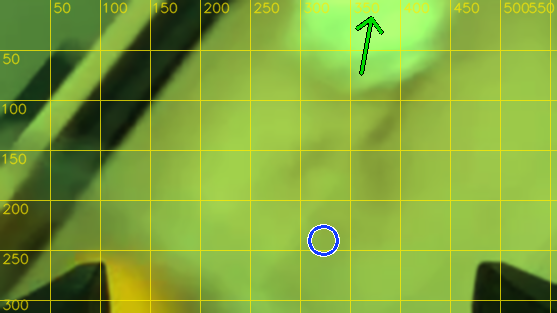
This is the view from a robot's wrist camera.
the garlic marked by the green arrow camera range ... 262 mm
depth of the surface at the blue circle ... 281 mm
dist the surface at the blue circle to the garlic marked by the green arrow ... 98 mm
